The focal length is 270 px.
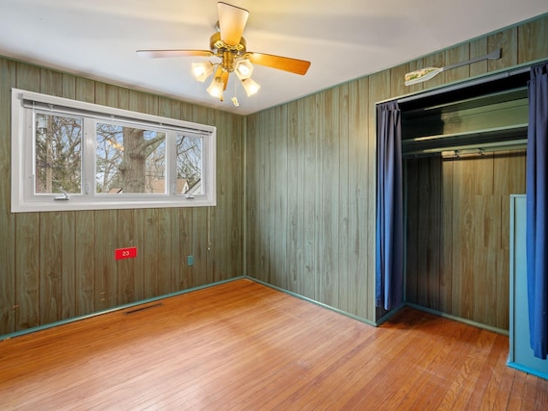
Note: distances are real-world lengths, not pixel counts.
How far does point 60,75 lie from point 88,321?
7.69 feet

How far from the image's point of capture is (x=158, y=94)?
3.12 metres

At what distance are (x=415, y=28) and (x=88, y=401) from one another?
318 cm

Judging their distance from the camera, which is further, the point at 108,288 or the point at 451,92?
the point at 108,288

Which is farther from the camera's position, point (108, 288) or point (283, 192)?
point (283, 192)

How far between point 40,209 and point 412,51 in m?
3.45

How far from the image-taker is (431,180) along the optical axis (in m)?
2.90

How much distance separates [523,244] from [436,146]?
1099 millimetres

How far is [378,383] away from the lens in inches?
72.0

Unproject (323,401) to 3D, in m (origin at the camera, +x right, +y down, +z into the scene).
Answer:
(0.29, 1.18, 1.66)

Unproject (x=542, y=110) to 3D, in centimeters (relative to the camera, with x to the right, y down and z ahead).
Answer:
(166, -59, 174)

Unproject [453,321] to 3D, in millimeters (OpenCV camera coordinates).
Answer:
(1724, 1125, 2697)

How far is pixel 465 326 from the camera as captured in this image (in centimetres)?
260

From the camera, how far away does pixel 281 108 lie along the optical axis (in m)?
3.47

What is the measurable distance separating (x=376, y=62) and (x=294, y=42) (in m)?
0.79

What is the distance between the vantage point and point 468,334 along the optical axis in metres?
2.45

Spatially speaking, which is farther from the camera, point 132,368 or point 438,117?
point 438,117

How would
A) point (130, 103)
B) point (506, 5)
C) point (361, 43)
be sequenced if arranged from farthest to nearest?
point (130, 103) > point (361, 43) > point (506, 5)

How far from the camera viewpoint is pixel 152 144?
3.18 m

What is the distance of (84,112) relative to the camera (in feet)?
8.71

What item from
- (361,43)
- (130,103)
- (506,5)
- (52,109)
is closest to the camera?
(506,5)

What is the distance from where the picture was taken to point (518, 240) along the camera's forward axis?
6.47 feet

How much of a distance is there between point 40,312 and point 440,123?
13.4ft
